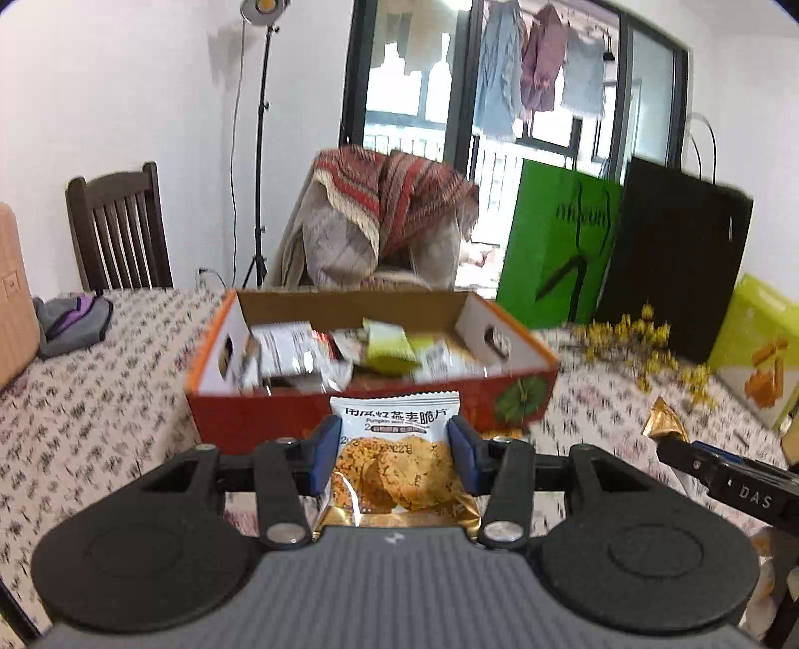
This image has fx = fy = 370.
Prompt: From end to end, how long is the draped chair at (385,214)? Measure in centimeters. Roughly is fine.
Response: Approximately 64 centimetres

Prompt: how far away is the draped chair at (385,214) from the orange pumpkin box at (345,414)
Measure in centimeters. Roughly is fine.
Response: Approximately 99 centimetres

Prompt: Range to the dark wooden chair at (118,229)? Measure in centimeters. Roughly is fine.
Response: Approximately 74 centimetres

